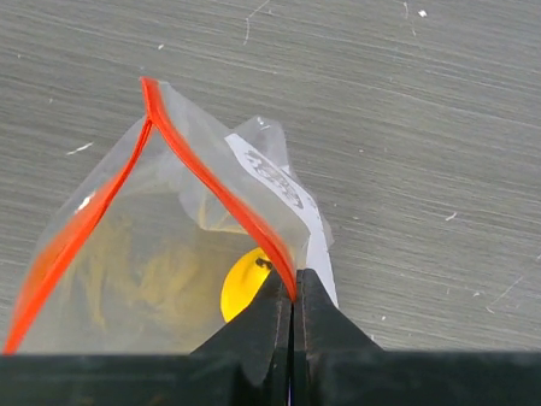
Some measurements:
The camera sees pixel 50,78 at a depth of 18.0 in.
Pixel 46,52 lies at roughly 18.2 in from the camera.
From where the picture was taken, pixel 11,168 is about 17.1 in away.
Pixel 360,129 is at a depth of 17.5 in.
Pixel 260,7 has a depth from the camera of 18.7 in.
Seen from the camera, pixel 375,243 lies at a depth of 16.4 in.
